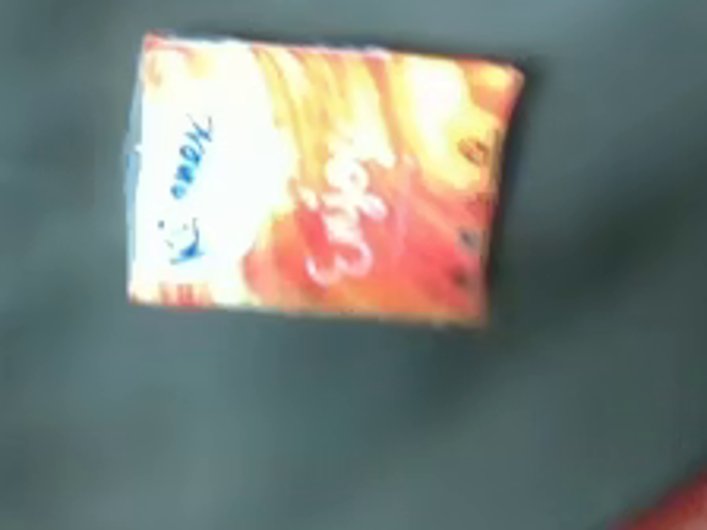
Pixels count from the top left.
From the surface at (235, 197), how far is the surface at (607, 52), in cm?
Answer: 9.5 cm
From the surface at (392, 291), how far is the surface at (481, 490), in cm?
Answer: 6.7 cm
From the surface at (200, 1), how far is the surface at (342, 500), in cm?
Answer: 11.8 cm
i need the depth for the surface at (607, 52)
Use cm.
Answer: 23.5 cm
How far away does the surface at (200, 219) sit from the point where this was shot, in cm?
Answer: 19.5 cm
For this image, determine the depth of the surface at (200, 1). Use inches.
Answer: 8.5 in
